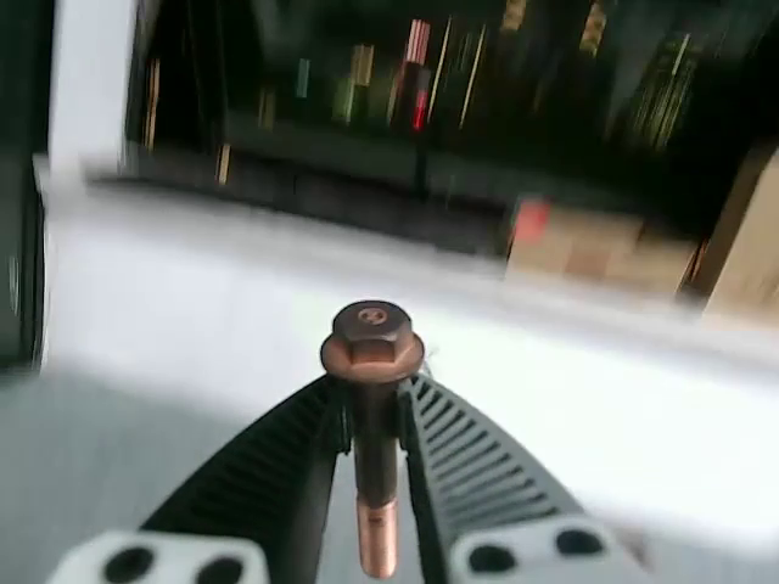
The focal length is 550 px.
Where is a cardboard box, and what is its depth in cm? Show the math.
Pixel: (604, 248)
Opposite edges: (514, 234), (691, 263)
Size in pixels = sqrt((691 - 514)^2 + (263 - 234)^2) = 179 px
True size ≈ 20.1 cm
Distance = focal length * true size / size in pixels = 550 * 20.1 / 179 = 61.8 cm
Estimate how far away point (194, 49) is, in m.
0.724
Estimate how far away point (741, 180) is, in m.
0.612
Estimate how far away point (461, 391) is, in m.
0.643
